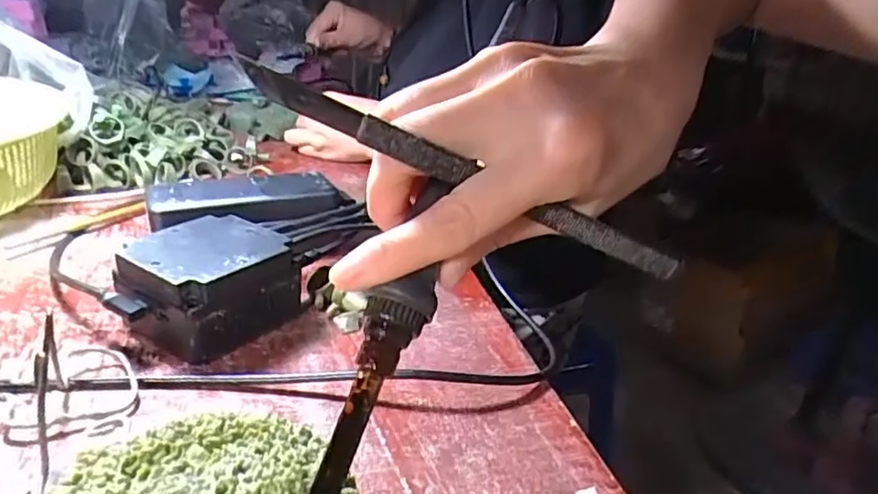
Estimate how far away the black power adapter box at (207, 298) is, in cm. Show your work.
Opposite edges: (114, 288), (301, 288)
True size ≈ 10.9 cm
Apparent size = 301 − 114 = 187 px
Focal length ≈ 590 px
Depth = focal length × true size / apparent size = 590 × 10.9 / 187 = 34.4 cm
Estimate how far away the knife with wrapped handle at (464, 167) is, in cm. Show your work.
Opposite edges: (247, 74), (674, 272)
True size ≈ 15.0 cm
Apparent size = √((674 − 247)² + (272 − 74)²) = 471 px
Depth = focal length × true size / apparent size = 590 × 15.0 / 471 = 18.8 cm
